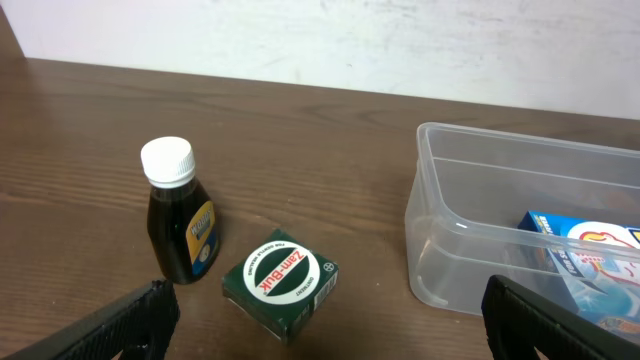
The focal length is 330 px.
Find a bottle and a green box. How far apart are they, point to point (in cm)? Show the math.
Bottle: pixel (178, 225), depth ≈ 21.7 cm
Green box: pixel (282, 282), depth ≈ 23.2 cm
Offset in the image plane ≈ 8.0 cm
Depth offset = 23.2 - 21.7 = 1.5 cm
Total distance = sqrt(offset in the image plane^2 + depth offset^2) = sqrt(8.0^2 + 1.5^2) = 8.1 cm
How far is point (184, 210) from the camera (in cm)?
21.5
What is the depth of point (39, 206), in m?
0.302
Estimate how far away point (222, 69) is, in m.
0.575
